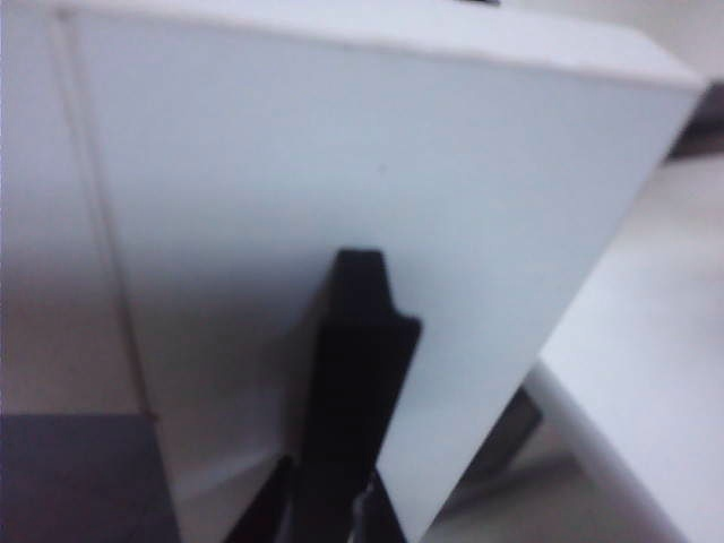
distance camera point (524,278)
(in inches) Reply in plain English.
From the viewpoint of this photo, point (524,278) is 3.7 inches away.

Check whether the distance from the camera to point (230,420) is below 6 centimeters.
No.

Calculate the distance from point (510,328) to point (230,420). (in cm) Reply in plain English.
Going straight from point (510,328) to point (230,420) covers 5.5 centimeters.

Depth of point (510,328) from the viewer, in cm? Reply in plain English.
In this image, the depth of point (510,328) is roughly 10.0 centimeters.

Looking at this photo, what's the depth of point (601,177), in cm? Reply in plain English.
From the viewpoint of this photo, point (601,177) is 8.1 centimeters away.

